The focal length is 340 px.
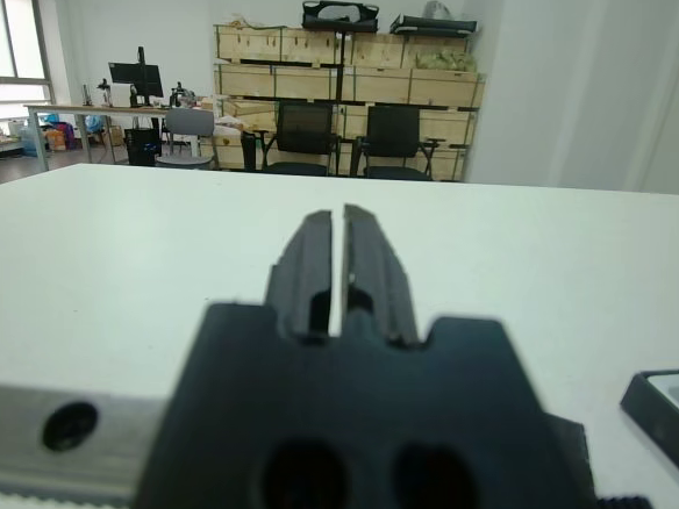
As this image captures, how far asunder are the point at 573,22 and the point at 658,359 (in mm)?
3063

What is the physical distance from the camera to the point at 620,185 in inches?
102.40

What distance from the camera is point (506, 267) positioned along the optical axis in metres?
0.331

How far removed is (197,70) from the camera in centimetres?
323.1

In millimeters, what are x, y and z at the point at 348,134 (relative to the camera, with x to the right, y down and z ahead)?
(71, -982, 2775)

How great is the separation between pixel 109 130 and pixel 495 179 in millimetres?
3633

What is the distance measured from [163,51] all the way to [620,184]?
411.0 centimetres

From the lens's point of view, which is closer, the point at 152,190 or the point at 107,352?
the point at 107,352

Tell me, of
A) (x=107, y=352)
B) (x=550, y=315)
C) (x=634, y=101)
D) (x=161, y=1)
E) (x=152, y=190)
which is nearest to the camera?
(x=107, y=352)

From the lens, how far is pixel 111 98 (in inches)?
112.87

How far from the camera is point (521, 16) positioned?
2.397m

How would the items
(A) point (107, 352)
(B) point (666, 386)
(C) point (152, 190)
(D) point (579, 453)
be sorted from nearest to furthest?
(D) point (579, 453), (B) point (666, 386), (A) point (107, 352), (C) point (152, 190)

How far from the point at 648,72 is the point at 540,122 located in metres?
0.727

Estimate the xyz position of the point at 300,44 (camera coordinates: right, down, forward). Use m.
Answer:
(-0.299, -1.612, 2.589)

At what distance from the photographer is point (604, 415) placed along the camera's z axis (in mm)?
166

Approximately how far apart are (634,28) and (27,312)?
3.387 meters

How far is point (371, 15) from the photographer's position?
2591 millimetres

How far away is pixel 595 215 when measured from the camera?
54.8cm

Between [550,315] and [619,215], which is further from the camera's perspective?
[619,215]

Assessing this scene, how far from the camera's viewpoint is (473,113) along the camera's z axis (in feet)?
9.155

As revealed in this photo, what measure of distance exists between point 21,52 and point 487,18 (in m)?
4.602

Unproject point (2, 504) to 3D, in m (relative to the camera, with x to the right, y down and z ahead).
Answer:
(-0.112, 0.084, 0.107)

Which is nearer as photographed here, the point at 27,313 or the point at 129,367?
the point at 129,367
